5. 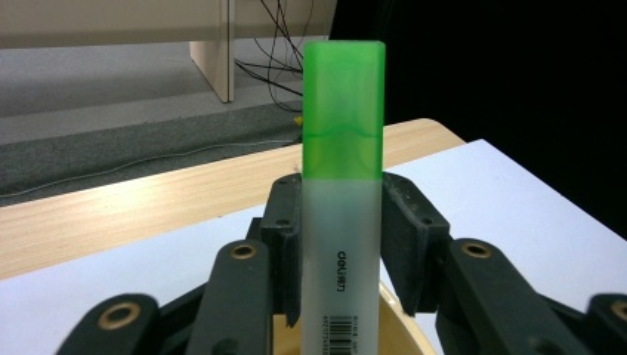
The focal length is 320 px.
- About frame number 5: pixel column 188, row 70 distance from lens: 189.9 centimeters.
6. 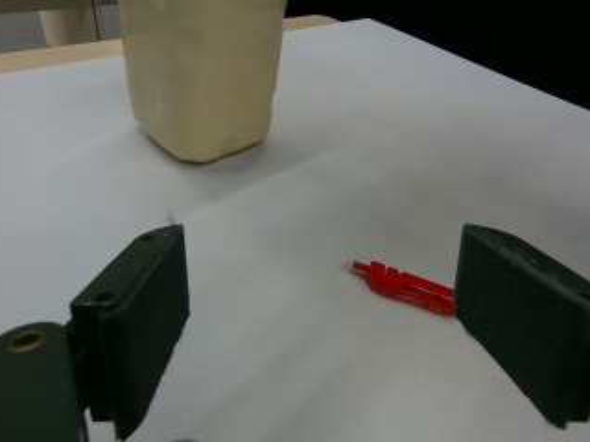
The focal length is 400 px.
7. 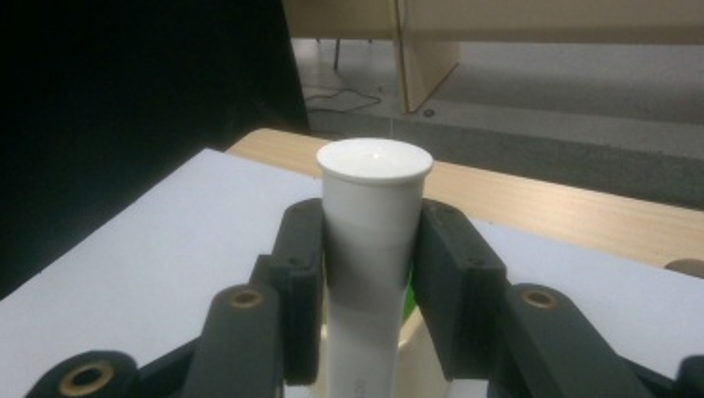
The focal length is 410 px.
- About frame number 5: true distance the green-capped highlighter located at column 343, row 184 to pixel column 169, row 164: 135.2 centimeters.
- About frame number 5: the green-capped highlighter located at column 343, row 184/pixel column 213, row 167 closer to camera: The green-capped highlighter located at column 343, row 184.
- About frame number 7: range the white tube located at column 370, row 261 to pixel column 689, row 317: 29.5 centimeters.
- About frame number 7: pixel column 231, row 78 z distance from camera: 111.5 centimeters.
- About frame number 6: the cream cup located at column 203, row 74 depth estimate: 22.8 centimeters.
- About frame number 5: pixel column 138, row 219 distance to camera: 30.4 centimeters.
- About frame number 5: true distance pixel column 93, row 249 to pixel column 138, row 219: 4.3 centimeters.
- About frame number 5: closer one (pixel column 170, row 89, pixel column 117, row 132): Pixel column 117, row 132.
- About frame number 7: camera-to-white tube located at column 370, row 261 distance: 8.6 centimeters.
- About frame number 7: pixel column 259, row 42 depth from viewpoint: 118.6 centimeters.
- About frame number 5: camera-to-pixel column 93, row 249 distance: 27.5 centimeters.
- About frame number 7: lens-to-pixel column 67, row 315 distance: 36.4 centimeters.
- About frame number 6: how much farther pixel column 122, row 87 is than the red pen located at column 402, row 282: 13.5 centimeters.
